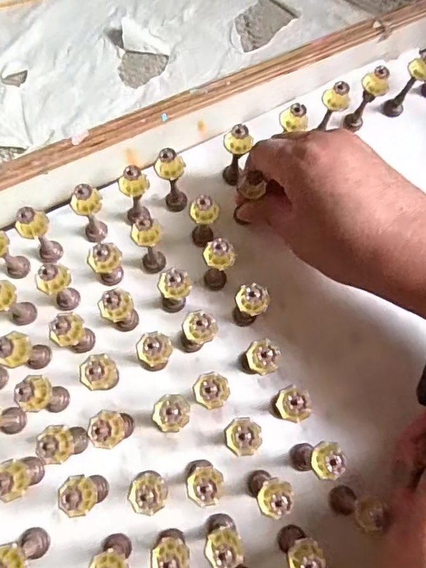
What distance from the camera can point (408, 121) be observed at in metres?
0.356

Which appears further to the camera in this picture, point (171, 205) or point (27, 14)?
point (27, 14)

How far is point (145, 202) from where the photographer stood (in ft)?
1.059

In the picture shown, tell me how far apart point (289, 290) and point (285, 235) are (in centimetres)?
4.8

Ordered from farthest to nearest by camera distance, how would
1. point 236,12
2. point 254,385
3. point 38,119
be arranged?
point 236,12 → point 38,119 → point 254,385

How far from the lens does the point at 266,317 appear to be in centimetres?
30.5

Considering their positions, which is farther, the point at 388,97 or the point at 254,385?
the point at 388,97

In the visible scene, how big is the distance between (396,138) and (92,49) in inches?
10.06

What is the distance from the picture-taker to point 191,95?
306 millimetres

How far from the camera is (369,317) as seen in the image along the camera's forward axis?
0.958 feet

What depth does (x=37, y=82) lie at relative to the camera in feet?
1.189

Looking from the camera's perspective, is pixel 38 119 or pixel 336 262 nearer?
pixel 336 262

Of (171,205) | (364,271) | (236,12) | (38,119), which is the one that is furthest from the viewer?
(236,12)

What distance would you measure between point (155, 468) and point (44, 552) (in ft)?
0.244

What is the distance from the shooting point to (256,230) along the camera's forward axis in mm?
316

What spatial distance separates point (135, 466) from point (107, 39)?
33.2cm

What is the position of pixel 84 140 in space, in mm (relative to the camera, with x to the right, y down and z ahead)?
(-82, -92, 292)

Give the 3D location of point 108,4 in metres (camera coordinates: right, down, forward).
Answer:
(-0.089, -0.239, 0.390)

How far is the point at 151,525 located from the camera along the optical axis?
265 mm

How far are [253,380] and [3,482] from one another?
0.149 meters

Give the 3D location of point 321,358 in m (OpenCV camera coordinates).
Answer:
(0.071, 0.049, 0.297)

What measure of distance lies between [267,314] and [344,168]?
0.364ft

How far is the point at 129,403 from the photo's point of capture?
0.920 ft
